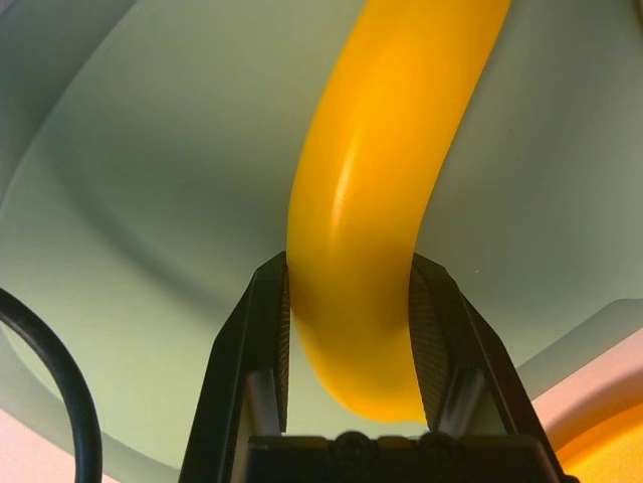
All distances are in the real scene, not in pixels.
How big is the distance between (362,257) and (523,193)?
0.225 ft

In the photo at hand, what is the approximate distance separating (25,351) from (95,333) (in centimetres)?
2.9

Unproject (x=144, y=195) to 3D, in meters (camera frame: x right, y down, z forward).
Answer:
(-0.054, -0.014, 0.125)

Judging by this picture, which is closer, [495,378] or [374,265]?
[495,378]

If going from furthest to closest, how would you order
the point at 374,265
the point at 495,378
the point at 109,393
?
the point at 109,393 > the point at 374,265 > the point at 495,378

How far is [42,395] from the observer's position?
0.15m

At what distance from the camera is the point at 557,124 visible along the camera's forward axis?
0.408 ft

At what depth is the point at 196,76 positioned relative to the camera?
0.11 meters

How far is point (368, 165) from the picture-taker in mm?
95

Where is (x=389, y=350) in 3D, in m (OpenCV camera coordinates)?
(0.022, 0.033, 0.119)

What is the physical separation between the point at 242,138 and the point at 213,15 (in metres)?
0.03

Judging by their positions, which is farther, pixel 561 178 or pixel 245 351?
pixel 561 178

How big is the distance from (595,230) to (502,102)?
0.06 meters

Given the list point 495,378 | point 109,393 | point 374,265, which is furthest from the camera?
point 109,393

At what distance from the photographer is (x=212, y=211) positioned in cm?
12.7

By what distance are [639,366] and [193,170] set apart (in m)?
0.20

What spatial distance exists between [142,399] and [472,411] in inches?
4.99

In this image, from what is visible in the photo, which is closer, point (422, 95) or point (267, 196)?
point (422, 95)

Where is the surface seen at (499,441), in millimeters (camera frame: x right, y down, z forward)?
(28, 31, 60)

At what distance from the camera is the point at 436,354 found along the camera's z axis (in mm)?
91

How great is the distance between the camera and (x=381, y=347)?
117mm

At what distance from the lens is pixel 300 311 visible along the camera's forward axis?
11.6cm

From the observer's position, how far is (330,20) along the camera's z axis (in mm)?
109
